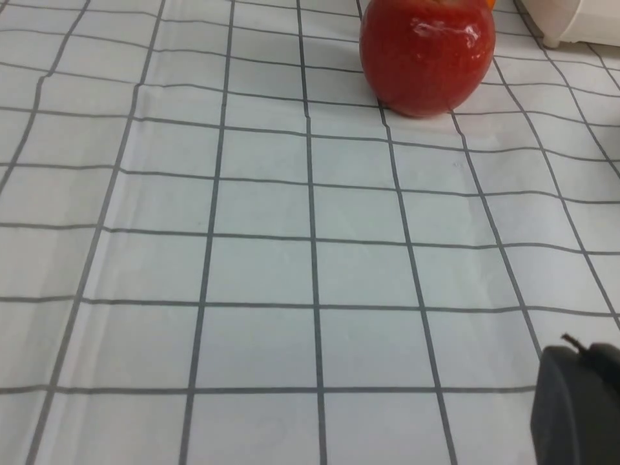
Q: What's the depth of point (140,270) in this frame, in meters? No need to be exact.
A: 0.24 meters.
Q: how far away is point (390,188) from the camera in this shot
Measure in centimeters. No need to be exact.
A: 30 centimeters.
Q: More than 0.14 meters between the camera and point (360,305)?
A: Yep.
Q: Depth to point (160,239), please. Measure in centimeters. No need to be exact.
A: 25 centimeters.
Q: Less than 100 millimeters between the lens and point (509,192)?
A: Nope.
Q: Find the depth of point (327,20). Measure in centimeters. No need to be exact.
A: 43 centimeters.
